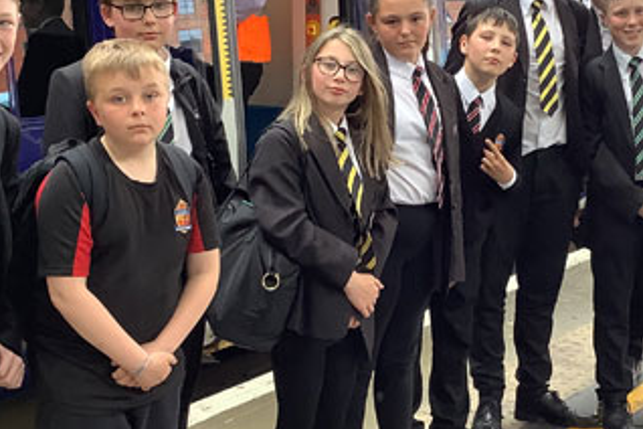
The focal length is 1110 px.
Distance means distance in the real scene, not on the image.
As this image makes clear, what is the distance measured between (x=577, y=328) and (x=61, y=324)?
3644 millimetres

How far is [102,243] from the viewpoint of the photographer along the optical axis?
2577 mm

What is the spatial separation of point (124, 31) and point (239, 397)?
85.7 inches

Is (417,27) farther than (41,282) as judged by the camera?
Yes

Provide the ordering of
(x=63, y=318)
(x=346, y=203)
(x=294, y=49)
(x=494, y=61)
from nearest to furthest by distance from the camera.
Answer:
(x=63, y=318) → (x=346, y=203) → (x=494, y=61) → (x=294, y=49)

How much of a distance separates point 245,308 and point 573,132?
1.79m

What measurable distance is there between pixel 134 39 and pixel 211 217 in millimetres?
554

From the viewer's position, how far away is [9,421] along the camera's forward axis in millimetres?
4786

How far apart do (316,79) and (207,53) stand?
1.89 m

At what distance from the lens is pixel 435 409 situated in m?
4.12

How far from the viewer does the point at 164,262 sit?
269cm

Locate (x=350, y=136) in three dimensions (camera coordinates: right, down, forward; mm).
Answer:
(86, -225, 3220)

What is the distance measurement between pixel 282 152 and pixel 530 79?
148cm

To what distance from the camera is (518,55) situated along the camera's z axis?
4150 millimetres

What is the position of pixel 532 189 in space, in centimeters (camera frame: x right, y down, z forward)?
(80, -10, 418)

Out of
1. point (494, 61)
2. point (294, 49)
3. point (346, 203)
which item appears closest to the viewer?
point (346, 203)

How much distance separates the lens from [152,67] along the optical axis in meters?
2.62

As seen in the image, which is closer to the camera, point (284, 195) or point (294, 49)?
point (284, 195)

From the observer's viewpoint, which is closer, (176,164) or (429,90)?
(176,164)

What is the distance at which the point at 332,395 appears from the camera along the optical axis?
322cm

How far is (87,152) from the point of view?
103 inches

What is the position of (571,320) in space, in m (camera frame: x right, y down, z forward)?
(1.34, 0.57, 5.85)

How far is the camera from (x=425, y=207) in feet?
11.5
